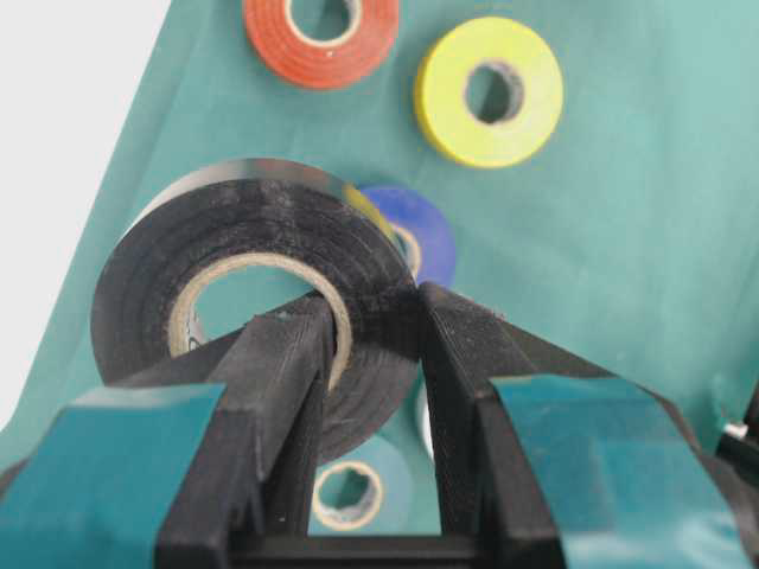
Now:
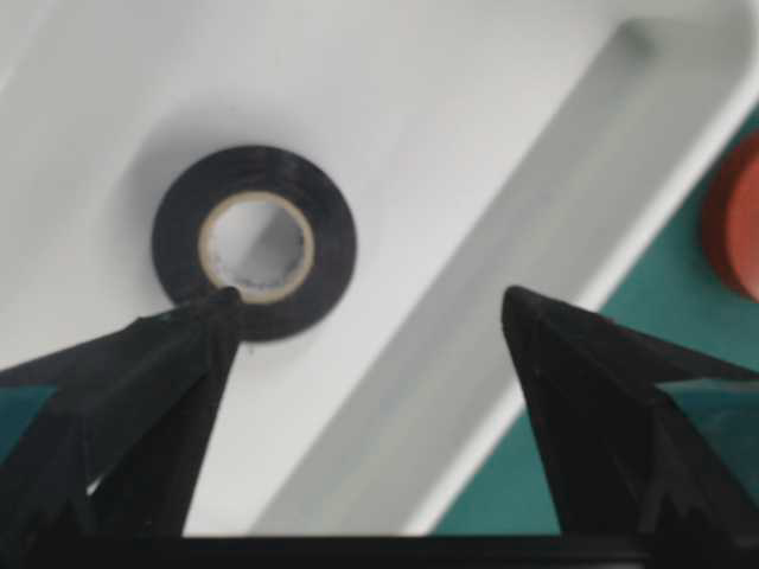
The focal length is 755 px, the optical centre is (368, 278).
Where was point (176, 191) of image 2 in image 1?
out of view
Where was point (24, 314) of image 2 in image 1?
out of view
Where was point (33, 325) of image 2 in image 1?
out of view
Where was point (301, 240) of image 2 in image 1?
out of view
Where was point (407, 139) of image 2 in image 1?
out of view
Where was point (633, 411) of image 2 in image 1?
on the gripper
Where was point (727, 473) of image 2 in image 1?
on the gripper
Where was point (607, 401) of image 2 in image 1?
on the gripper
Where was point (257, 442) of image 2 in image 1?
out of view
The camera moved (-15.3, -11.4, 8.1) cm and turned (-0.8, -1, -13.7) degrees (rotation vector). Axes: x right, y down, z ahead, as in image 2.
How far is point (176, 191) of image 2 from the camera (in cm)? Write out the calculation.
Match in image 1: out of view, so can't triangulate
Depth by eye ~ 23.8 cm
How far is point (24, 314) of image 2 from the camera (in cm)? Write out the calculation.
Match in image 1: out of view, so can't triangulate
Depth by eye ~ 25.9 cm
